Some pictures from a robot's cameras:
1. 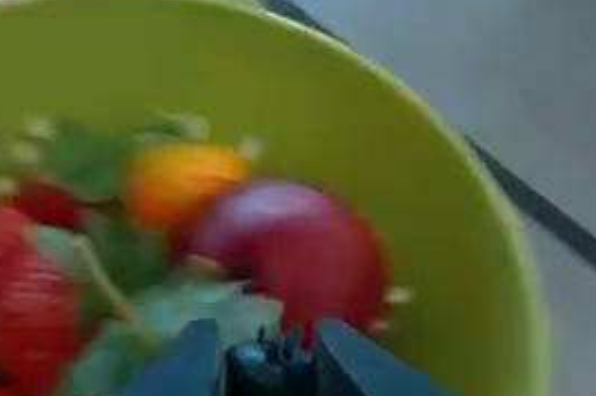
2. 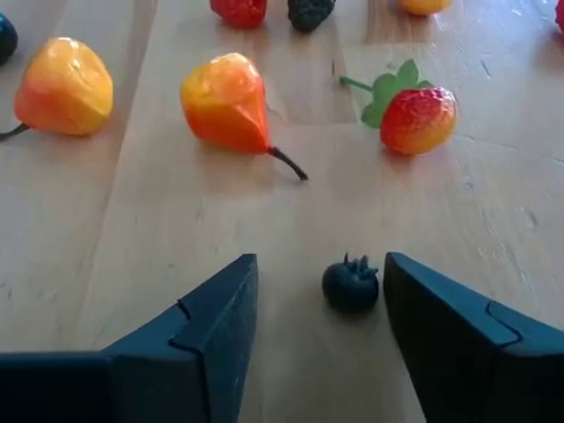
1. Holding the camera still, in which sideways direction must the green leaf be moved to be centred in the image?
left
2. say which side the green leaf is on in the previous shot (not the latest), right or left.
left
